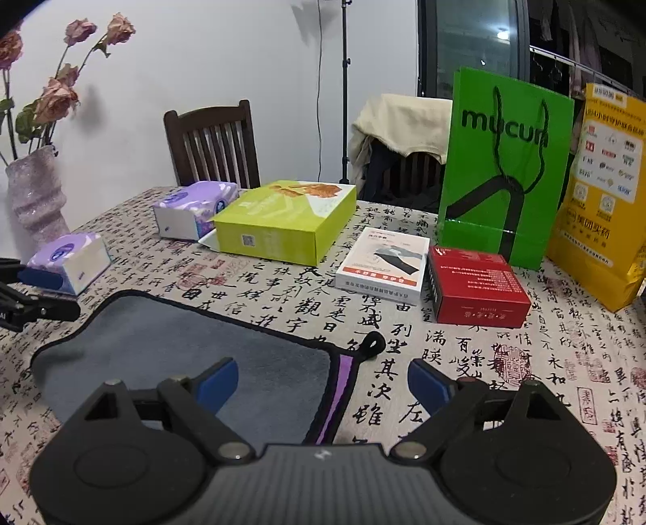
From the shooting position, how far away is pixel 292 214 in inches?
15.26

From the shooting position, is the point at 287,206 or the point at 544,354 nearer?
the point at 544,354

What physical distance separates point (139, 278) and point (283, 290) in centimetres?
21.7

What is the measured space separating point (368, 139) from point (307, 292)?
0.99 metres

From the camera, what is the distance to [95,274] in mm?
369

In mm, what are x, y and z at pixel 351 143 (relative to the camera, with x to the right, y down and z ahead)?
(115, -621, 1151)

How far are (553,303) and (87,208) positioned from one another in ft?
3.30

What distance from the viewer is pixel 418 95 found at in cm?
143.2

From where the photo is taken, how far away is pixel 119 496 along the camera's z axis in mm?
34

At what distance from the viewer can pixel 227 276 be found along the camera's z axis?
366 mm

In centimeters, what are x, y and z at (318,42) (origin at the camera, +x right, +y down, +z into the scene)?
(-3.2, -147.2, 132.3)

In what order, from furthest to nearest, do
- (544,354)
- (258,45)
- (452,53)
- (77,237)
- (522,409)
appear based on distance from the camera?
(452,53) > (258,45) > (77,237) > (544,354) > (522,409)

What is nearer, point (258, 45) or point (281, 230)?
point (281, 230)

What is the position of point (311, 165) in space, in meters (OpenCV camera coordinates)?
(-0.072, -0.724, 1.621)

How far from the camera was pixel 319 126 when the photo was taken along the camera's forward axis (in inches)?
58.93

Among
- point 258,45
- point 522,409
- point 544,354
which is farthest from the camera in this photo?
point 258,45

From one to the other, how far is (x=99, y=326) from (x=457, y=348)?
37.4cm

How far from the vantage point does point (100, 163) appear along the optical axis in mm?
591

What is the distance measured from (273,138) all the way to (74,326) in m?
1.26

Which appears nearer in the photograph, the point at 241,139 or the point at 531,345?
the point at 531,345

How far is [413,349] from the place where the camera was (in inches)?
10.39

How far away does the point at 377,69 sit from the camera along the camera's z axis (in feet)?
4.30

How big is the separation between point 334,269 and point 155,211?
1.053 ft
